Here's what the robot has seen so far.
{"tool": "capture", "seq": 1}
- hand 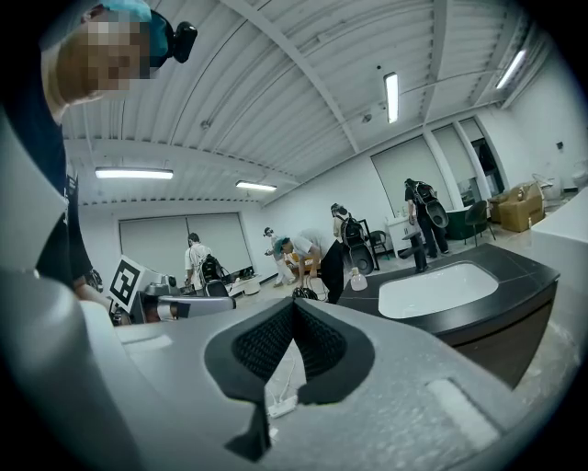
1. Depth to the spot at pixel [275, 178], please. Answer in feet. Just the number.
10.5
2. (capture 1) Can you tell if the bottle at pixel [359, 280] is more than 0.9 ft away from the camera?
Yes
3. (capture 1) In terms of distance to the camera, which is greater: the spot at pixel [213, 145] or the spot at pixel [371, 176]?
spot at pixel [371, 176]
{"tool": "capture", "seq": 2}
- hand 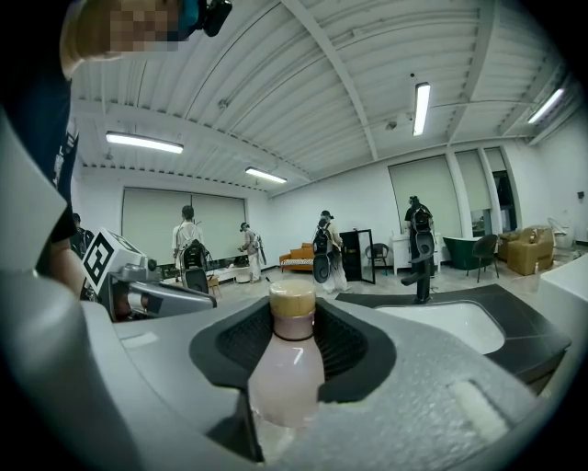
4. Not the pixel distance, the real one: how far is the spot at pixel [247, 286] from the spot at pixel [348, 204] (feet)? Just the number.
10.9
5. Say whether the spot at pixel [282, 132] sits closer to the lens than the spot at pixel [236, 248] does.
Yes
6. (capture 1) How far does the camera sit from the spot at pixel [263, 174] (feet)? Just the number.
9.4
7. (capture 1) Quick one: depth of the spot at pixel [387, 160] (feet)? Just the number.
9.4
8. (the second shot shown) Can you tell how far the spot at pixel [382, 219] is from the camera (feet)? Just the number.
9.9
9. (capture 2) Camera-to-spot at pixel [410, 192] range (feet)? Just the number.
8.6
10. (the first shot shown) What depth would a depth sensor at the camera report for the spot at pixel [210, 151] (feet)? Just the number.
6.2
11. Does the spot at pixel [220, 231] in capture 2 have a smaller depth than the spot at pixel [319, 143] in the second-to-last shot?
No
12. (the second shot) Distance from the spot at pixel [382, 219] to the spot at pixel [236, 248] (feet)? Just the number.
13.7
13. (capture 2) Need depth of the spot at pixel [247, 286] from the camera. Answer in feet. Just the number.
10.4
